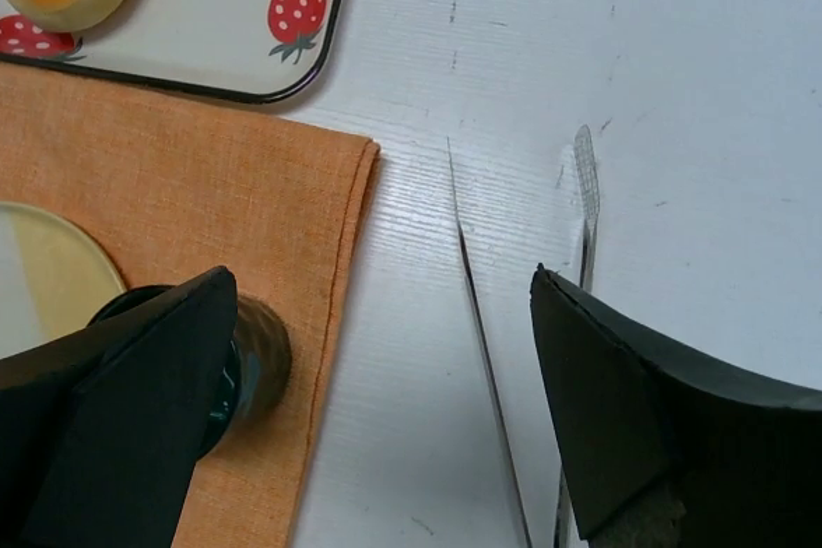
is the strawberry-printed tray at [229, 10] on the gripper's right side No
would 60 cm of forward travel leave the gripper short of the strawberry-printed tray at [229, 10] No
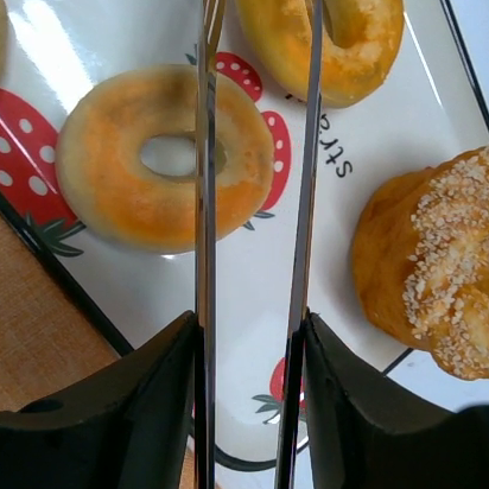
is the strawberry-printed tray at [81, 30] on the gripper's right side No
would 30 cm of forward travel leave the gripper short of the strawberry-printed tray at [81, 30] No
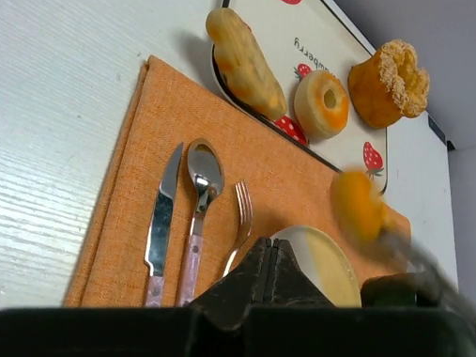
is the strawberry-printed tray at [300, 37] on the gripper's right side Yes
would 20 cm of forward travel leave the gripper short of the strawberry-printed tray at [300, 37] Yes
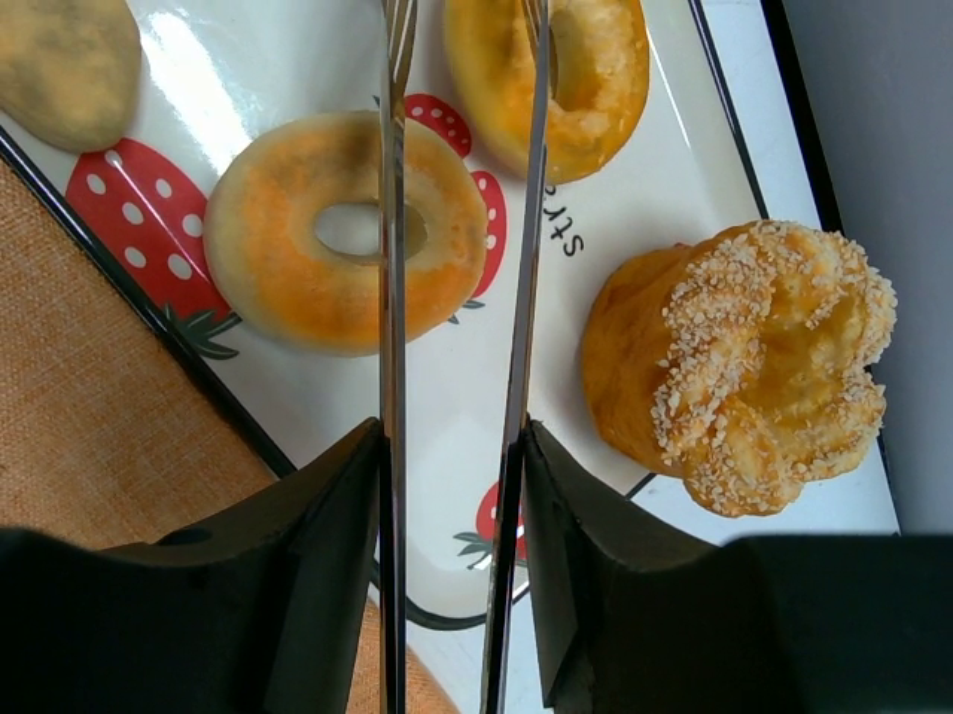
is the strawberry-printed tray at [233, 67] on the gripper's right side No
would 8 cm of forward travel leave the gripper short of the strawberry-printed tray at [233, 67] Yes
